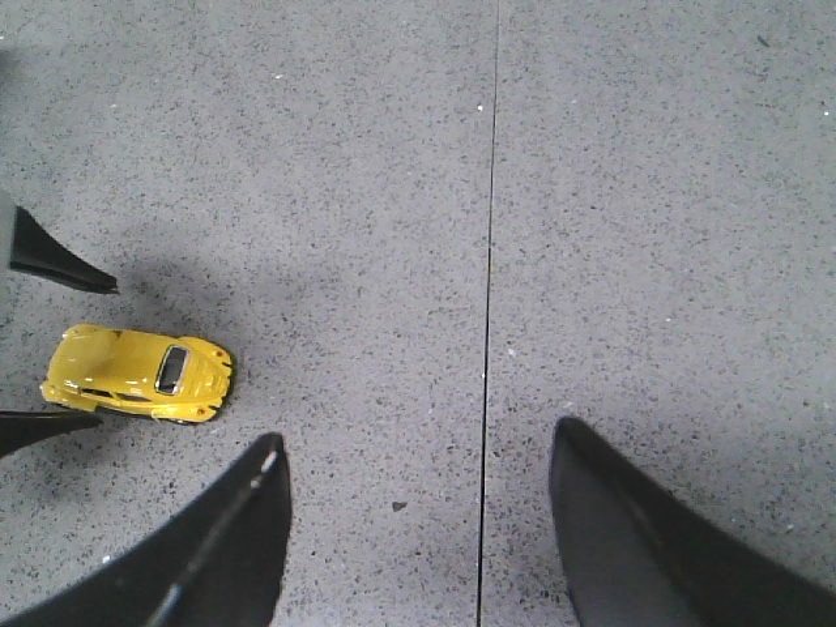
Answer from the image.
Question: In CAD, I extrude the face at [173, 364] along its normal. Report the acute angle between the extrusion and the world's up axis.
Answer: Roughly 26 deg

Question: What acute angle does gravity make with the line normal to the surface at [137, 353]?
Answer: Roughly 7 deg

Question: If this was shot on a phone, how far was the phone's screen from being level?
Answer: Roughly 25 deg

